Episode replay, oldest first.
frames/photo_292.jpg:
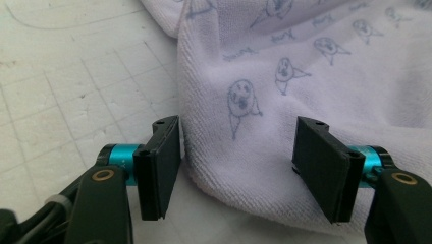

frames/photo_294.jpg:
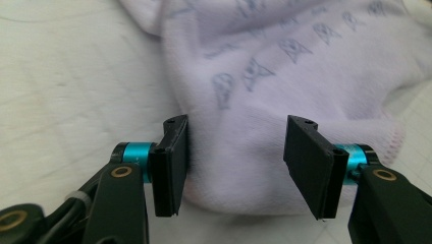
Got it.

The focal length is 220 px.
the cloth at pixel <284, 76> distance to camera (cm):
17
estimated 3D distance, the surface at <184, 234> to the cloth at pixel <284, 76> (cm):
13
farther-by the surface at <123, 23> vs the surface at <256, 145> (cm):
4
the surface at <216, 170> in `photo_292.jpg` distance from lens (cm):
9
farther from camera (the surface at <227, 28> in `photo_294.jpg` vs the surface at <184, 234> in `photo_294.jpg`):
surface at <227, 28> in `photo_294.jpg`
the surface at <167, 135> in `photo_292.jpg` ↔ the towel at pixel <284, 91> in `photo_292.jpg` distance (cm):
8
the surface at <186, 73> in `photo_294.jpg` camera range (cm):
13
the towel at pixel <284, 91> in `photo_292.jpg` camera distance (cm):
13
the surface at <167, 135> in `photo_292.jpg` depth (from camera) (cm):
8
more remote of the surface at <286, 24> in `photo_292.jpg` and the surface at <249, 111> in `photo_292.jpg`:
surface at <286, 24> in `photo_292.jpg`
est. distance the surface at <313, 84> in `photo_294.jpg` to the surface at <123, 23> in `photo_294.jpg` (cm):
15
